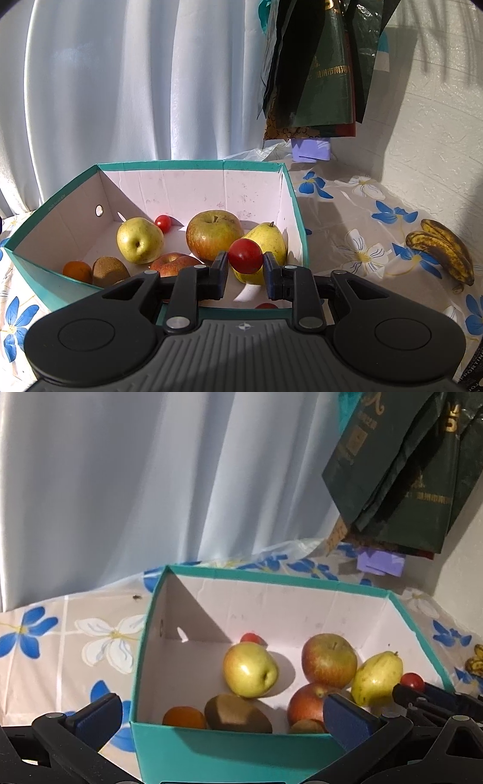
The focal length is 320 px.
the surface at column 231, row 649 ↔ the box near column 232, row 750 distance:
146 millimetres
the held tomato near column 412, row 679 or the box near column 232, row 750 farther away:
the held tomato
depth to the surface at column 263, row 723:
282 millimetres
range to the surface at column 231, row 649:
338 millimetres
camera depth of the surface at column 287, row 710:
311 millimetres
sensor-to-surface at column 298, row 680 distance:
383 millimetres
